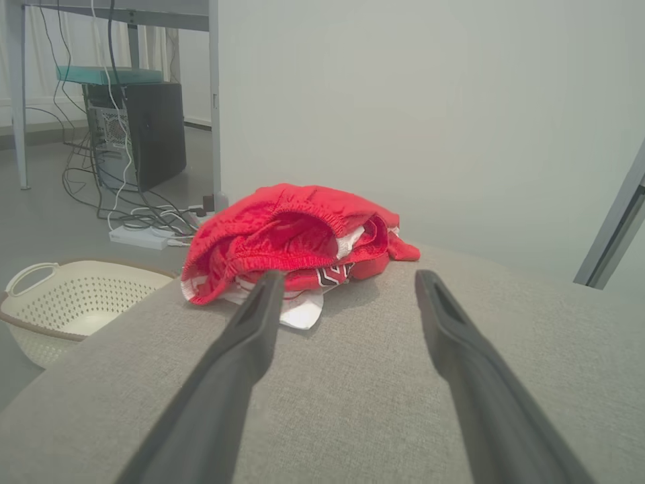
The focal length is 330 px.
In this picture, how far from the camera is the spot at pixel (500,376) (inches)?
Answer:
2.4 in
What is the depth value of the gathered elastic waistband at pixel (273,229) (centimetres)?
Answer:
30.7 cm
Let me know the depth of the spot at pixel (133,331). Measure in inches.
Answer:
11.8 in
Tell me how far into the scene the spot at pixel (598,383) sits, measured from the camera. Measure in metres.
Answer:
0.258 m
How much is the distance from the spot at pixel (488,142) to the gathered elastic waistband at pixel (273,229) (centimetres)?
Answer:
58.2 cm
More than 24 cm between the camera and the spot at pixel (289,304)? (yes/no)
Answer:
yes
